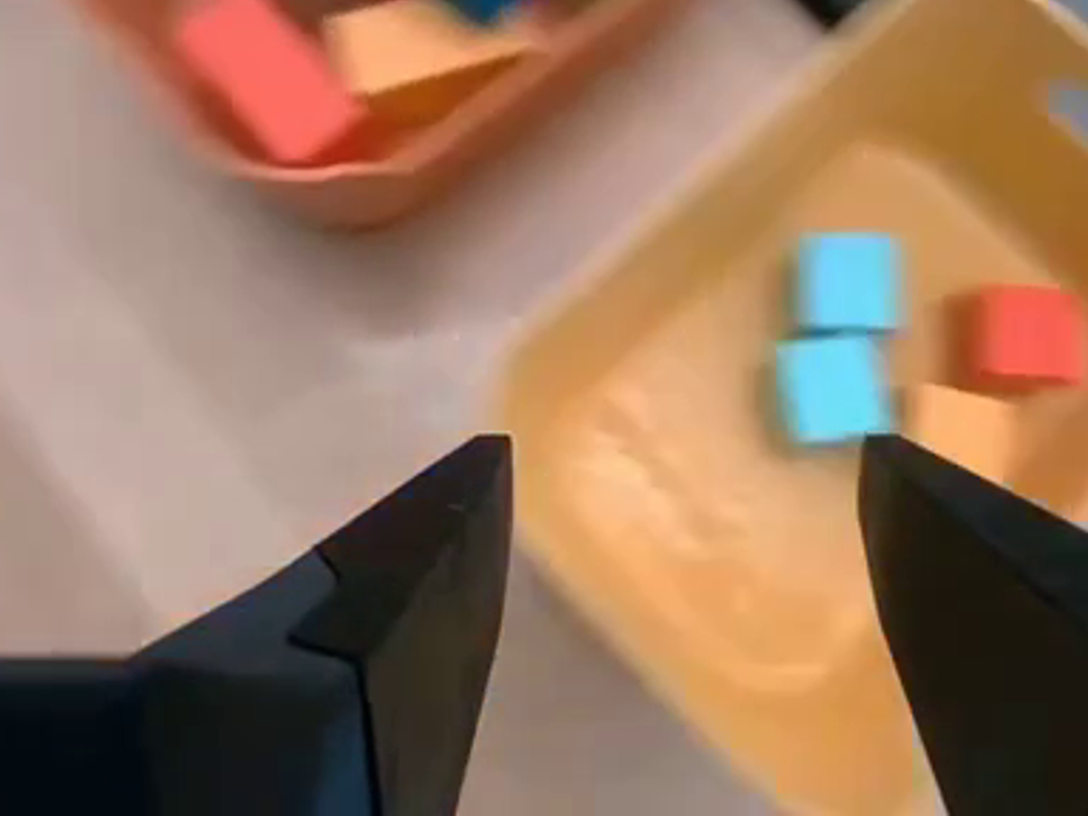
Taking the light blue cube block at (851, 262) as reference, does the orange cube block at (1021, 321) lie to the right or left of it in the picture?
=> Right.
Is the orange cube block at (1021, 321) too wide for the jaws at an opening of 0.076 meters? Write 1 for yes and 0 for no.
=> 0
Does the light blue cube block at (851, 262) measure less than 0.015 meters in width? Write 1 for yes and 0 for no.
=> 0
